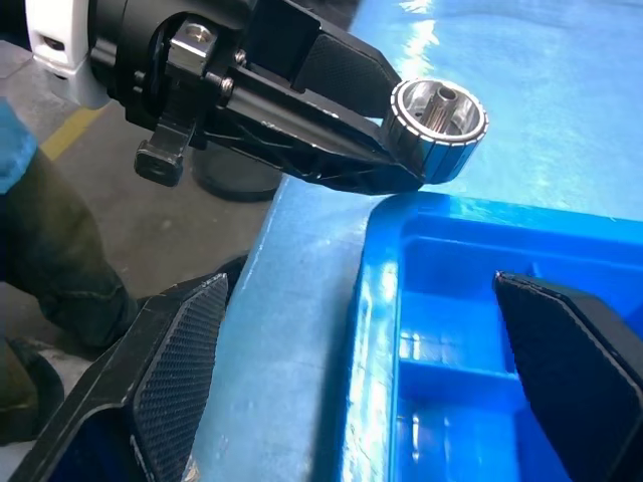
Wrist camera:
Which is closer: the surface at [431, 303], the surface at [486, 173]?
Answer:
surface at [431, 303]
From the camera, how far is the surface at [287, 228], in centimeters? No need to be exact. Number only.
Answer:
22
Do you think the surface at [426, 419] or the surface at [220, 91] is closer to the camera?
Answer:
surface at [220, 91]
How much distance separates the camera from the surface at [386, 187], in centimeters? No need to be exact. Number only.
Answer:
14
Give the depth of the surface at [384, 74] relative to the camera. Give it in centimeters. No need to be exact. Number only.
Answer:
16
